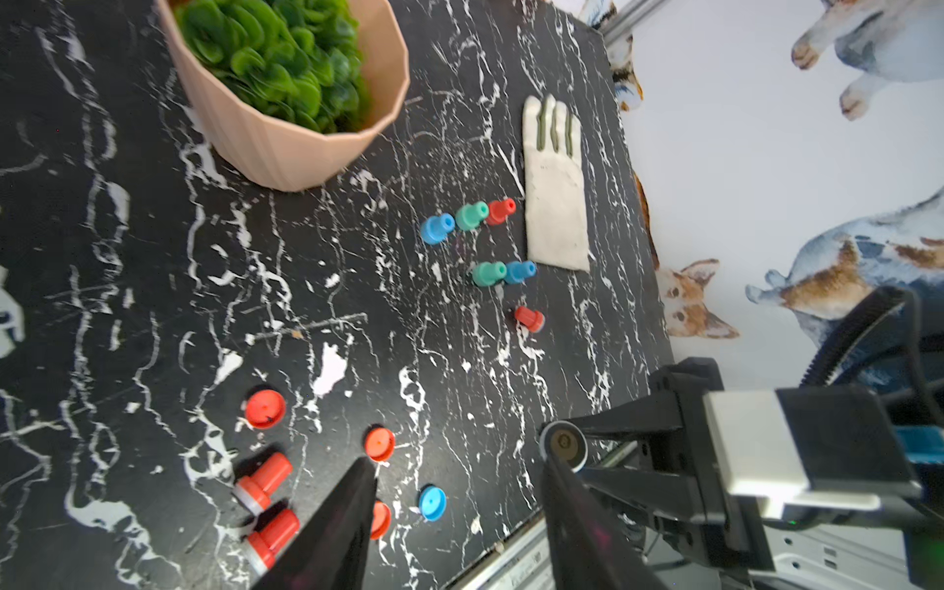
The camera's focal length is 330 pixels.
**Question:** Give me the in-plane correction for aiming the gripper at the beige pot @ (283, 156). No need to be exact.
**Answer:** left by 11 centimeters / up by 6 centimeters

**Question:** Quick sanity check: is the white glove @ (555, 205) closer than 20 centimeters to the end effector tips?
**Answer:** nope

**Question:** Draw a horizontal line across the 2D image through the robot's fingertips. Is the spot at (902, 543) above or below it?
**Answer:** below

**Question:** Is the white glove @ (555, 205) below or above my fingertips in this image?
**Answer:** above

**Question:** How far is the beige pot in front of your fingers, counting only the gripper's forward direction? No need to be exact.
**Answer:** 16 centimeters

